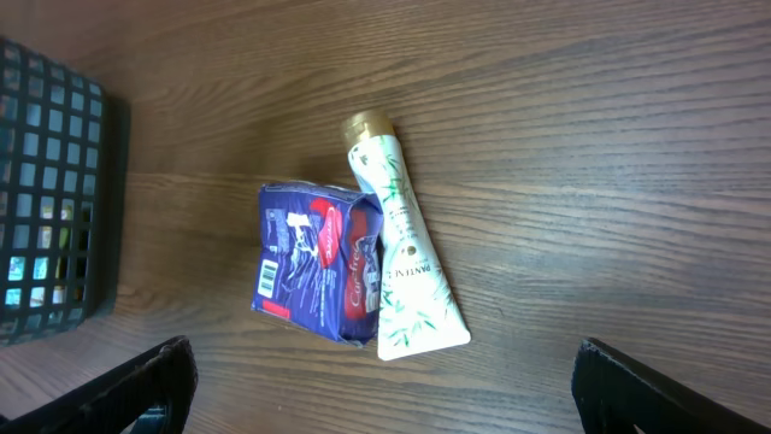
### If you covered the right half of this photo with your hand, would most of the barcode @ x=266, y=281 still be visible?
yes

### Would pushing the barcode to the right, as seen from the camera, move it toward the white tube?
yes

